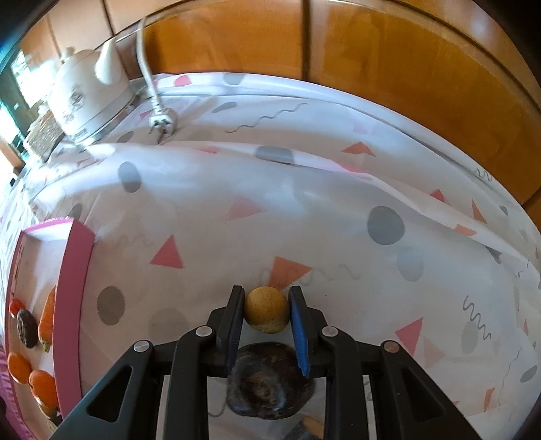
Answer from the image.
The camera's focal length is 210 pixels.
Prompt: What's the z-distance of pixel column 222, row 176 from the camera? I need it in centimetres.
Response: roughly 14.8 cm

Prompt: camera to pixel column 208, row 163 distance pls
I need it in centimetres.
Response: roughly 14.5 cm

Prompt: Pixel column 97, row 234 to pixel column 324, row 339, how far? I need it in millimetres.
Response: roughly 200 mm

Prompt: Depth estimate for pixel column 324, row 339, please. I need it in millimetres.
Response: roughly 69 mm

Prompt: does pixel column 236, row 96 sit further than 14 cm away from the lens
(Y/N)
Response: Y

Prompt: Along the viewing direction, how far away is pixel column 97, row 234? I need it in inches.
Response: roughly 5.8 in

